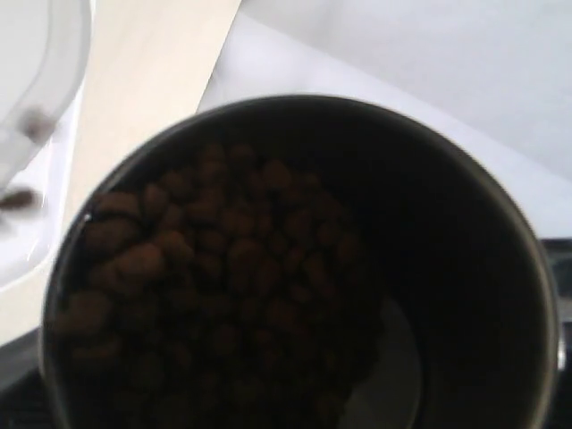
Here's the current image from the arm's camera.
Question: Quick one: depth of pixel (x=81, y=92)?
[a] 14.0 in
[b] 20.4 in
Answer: [a] 14.0 in

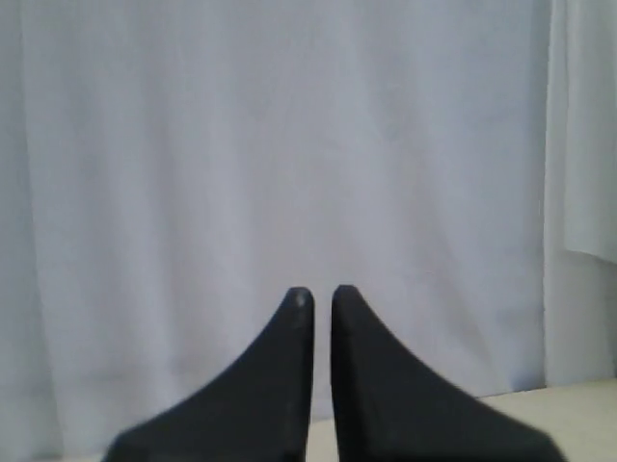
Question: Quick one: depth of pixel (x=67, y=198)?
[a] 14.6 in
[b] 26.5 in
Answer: [b] 26.5 in

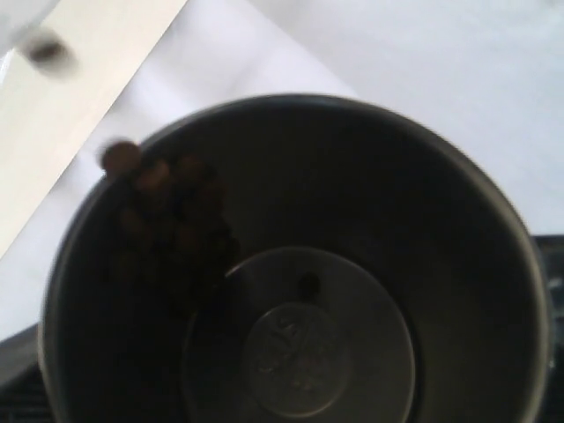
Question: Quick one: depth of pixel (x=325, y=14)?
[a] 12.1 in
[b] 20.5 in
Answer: [b] 20.5 in

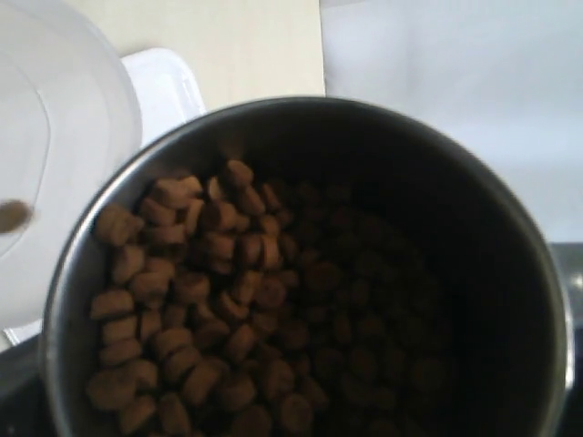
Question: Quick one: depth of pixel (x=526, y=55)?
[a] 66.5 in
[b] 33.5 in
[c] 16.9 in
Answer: [c] 16.9 in

